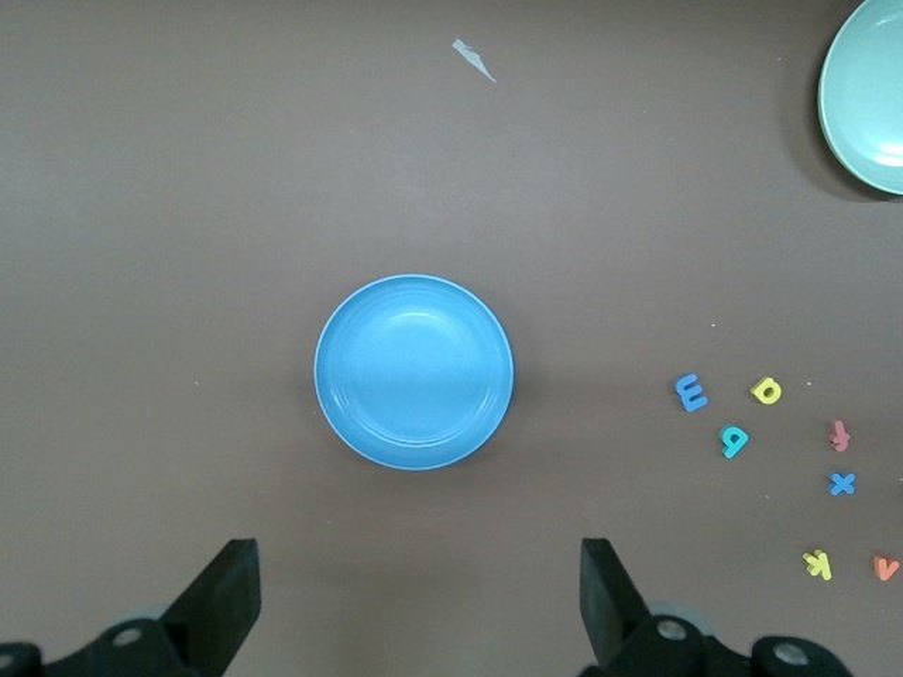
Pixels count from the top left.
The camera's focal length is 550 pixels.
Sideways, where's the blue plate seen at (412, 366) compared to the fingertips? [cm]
It's 3.5 cm left.
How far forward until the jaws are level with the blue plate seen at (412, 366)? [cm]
Approx. 40.0 cm.
